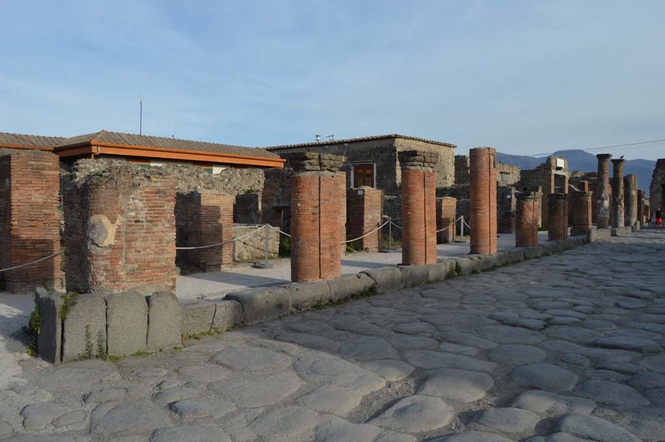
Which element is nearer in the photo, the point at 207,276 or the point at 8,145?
the point at 207,276

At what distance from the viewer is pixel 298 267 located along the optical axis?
675 centimetres

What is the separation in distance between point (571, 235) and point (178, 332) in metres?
15.2

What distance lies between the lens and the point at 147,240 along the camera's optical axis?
487cm

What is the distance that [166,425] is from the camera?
3016mm

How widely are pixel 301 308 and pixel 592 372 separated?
333cm

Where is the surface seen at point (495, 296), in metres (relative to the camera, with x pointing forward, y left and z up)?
(7.07, -2.25, -1.04)

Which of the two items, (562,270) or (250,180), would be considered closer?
(562,270)

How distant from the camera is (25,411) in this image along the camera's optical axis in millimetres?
3176

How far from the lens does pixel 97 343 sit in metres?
4.26

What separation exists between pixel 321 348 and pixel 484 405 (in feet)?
5.55

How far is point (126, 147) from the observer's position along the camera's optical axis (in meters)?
16.4

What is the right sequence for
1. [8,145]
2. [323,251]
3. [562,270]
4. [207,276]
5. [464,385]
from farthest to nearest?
[8,145]
[562,270]
[207,276]
[323,251]
[464,385]

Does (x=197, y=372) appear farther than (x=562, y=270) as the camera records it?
No

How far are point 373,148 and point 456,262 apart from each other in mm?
17114

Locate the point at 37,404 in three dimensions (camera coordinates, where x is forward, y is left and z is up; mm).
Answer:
(3301, 1906, -1183)

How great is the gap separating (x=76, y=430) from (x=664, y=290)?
7.60m

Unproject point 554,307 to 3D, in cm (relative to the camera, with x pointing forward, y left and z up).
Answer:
(625, -271, -106)

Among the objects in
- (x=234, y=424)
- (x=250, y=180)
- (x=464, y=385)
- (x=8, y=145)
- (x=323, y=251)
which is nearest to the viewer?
(x=234, y=424)

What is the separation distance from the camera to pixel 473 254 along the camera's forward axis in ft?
33.2

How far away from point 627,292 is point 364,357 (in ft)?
15.8

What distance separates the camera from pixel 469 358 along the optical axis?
4258 millimetres

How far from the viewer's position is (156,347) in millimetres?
4516
